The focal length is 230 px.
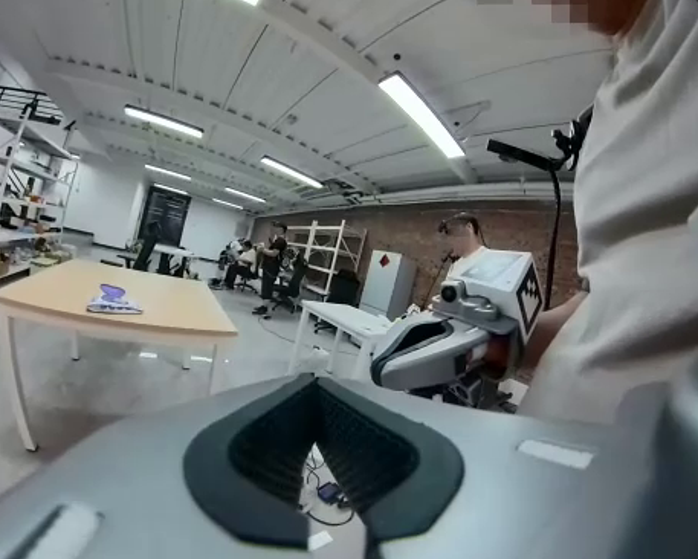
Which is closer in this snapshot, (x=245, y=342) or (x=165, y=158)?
(x=245, y=342)

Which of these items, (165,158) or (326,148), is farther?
(165,158)

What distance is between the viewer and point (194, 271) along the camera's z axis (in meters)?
5.387

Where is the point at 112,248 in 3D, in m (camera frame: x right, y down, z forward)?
(-7.082, -0.850, 4.730)

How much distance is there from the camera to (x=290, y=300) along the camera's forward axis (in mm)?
5396

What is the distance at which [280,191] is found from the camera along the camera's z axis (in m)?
5.695

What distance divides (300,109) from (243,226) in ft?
14.774

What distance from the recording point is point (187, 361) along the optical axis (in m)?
1.704

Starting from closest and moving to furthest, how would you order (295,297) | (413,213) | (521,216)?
(521,216)
(413,213)
(295,297)

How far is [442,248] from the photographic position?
3.764m

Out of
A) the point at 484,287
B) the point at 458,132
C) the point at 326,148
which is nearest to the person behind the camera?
the point at 484,287

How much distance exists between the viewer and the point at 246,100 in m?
2.341

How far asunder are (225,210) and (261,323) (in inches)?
159.45

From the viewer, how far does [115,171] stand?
417.4cm

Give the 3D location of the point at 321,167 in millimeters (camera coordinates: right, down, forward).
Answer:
(-462, -2051, 3883)

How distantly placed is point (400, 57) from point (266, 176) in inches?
174.63

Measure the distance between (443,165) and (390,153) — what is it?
2.860 ft

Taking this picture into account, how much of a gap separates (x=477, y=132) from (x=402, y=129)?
926 mm

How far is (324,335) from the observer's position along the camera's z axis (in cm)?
397.5

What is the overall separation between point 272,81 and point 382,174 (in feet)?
8.884

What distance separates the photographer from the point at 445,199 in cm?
354.6

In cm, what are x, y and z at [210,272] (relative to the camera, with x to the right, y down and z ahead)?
(-380.4, -15.3, 560.2)

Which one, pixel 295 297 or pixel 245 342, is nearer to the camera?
pixel 245 342
